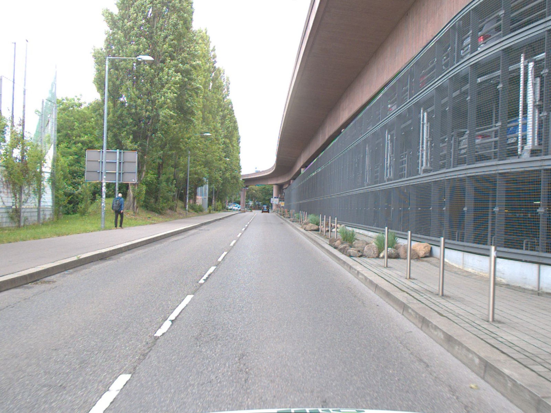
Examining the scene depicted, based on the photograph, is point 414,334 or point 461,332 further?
point 414,334

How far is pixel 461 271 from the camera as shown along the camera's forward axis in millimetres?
13292

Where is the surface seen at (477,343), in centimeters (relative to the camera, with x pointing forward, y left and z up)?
(567, -208, -134)

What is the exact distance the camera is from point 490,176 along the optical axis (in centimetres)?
1339

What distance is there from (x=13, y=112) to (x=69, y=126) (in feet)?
88.4

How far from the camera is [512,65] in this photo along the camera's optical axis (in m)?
14.0

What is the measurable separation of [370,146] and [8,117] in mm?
16095

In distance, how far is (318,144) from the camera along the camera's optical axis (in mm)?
62924

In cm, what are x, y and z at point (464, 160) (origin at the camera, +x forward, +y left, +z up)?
(1377, -473, 110)

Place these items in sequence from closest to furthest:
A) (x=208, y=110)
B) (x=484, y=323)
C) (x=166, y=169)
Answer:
(x=484, y=323)
(x=166, y=169)
(x=208, y=110)

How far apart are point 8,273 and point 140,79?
1236 inches

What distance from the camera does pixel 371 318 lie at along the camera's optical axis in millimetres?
7758

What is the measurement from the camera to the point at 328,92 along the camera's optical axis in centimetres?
4399

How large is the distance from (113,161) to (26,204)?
8.12 metres

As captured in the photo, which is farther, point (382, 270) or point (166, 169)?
point (166, 169)

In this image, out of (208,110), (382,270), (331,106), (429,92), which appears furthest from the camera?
(208,110)

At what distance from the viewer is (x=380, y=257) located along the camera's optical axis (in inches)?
608

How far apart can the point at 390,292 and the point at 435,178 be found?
7.65 meters

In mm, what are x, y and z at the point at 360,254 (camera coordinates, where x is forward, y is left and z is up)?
(15210, -2331, -1270)

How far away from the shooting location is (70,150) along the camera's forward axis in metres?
54.5

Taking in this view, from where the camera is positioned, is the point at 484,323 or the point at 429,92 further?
the point at 429,92

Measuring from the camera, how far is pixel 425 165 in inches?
680

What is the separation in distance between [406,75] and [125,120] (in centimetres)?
2488
